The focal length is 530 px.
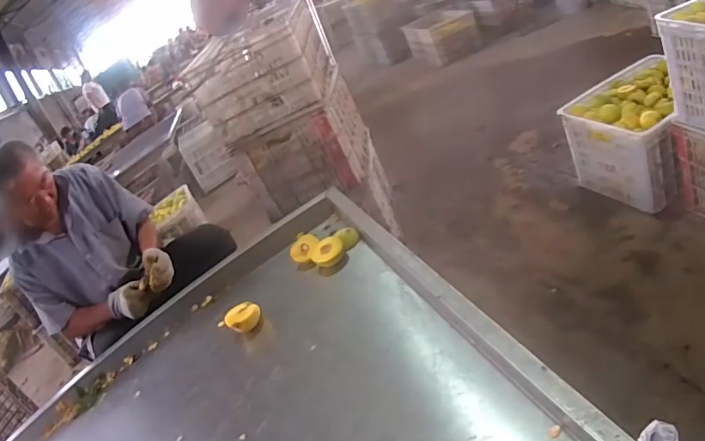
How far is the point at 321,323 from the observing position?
3.034 feet

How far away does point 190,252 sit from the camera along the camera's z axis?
137.3cm

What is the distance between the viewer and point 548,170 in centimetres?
156.4

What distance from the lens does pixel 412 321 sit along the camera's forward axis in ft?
2.727

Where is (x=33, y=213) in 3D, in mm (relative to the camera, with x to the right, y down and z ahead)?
(-833, -51, 1186)

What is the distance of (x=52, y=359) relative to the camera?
6.830 feet

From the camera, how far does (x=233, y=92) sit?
142.5 centimetres

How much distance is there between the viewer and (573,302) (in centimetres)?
114.6

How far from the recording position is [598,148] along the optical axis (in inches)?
50.55

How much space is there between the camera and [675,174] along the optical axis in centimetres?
118.2
